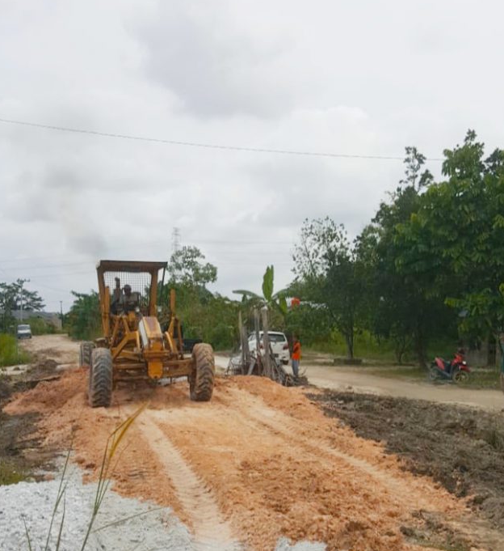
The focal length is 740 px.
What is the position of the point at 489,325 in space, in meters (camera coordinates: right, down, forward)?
(6.98, 1.47, 21.78)

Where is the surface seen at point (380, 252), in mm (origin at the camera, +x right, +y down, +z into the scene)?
(4696, -823, 27041)

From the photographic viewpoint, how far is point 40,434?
40.0 feet

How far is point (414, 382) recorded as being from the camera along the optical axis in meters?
23.3

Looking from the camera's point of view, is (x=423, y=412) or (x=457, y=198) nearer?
(x=423, y=412)

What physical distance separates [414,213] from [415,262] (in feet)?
8.43

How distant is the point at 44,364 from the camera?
29.8 meters

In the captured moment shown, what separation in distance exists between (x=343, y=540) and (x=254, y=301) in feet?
96.4

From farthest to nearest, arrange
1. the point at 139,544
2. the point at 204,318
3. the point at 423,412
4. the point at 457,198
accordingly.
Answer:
the point at 204,318, the point at 457,198, the point at 423,412, the point at 139,544

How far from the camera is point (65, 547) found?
4.70m

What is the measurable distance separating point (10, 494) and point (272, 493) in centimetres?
248

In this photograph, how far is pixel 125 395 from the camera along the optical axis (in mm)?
15898

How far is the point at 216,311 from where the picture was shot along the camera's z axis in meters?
45.9

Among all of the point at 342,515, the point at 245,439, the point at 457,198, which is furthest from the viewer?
the point at 457,198

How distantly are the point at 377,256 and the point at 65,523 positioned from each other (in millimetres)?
23169

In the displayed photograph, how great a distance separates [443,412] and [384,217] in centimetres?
1414

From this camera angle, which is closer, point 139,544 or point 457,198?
point 139,544

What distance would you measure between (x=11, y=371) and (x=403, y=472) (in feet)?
76.2

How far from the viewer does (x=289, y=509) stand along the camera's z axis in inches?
262

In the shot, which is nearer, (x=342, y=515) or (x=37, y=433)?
(x=342, y=515)

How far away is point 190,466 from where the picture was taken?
896 centimetres

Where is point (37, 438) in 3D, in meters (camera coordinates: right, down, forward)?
(-3.38, 2.58, 11.73)

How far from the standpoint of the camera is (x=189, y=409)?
14.2 meters
